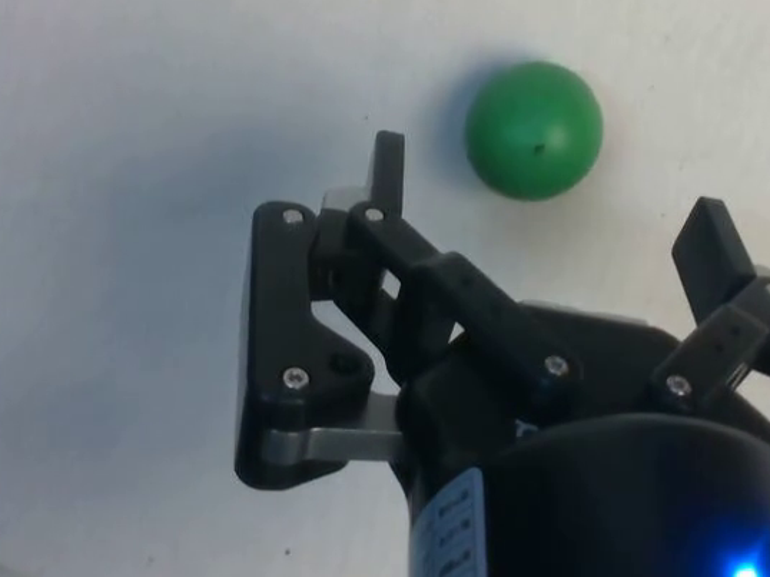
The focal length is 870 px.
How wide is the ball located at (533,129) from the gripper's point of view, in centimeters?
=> About 4.2 centimeters across.
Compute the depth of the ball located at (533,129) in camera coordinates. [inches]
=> 10.2 inches from the camera.
